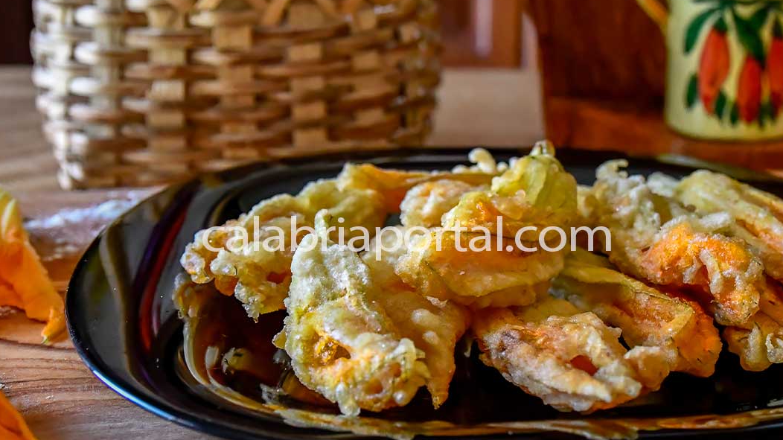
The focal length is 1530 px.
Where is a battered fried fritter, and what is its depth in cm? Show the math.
Location: (272, 241)
Endpoints: (195, 282), (372, 190)
Size in pixels = sqrt((372 - 195)**2 + (282 - 190)**2) = 199 px
Real size ~ 7.2 cm
Depth = focal length * real size / size in pixels = 1530 * 7.2 / 199 = 55.4 cm
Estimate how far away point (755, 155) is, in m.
0.818
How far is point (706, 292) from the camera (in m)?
0.536
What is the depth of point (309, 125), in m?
0.776
